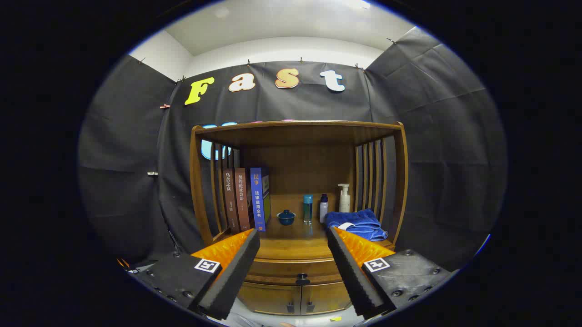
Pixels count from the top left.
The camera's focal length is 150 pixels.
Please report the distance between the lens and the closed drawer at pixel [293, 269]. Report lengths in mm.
294 mm from the camera.

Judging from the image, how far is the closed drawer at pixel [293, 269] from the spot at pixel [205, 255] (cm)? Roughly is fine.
approx 32 cm

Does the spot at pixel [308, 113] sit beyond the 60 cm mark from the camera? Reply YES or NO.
YES

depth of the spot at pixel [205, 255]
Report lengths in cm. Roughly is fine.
That's 7 cm.

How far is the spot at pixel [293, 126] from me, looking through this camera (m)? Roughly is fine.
The depth is 0.33 m.

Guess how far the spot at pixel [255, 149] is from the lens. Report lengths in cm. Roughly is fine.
Its depth is about 69 cm.

